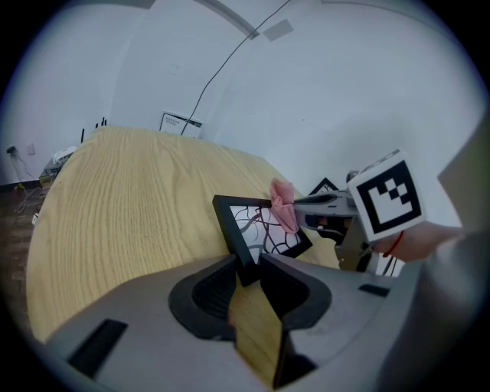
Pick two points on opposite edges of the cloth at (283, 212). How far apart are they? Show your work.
Actual span ≈ 8.9 cm
Endpoints: (280, 180), (286, 232)
Span in pixels = √((286 - 280)² + (232 - 180)²) = 52 px
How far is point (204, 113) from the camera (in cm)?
72.1
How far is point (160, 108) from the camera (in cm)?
54.3
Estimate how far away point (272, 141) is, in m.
0.515
